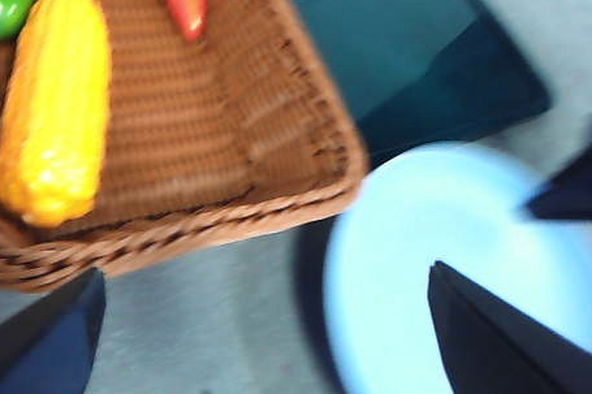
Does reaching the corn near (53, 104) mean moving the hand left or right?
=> Left
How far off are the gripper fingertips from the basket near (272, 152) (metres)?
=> Approx. 0.218 metres
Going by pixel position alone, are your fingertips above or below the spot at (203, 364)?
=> Above
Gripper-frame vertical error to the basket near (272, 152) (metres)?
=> 0.056 metres down
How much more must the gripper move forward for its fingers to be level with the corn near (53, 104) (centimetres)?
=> Approx. 15.0 centimetres
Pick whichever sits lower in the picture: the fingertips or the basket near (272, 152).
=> The fingertips
